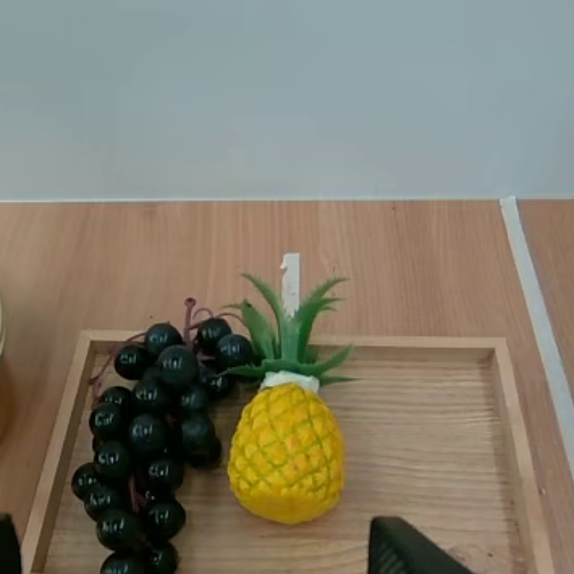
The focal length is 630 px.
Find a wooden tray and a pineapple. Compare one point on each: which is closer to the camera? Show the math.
Wooden tray: at (430, 416), depth ≈ 36.4 cm
Pineapple: at (287, 443), depth ≈ 29.1 cm
Comparison: 29.1 < 36.4
Closer: pineapple
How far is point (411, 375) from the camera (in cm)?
37.9
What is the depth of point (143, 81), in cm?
41.1
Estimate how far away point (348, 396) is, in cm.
37.3
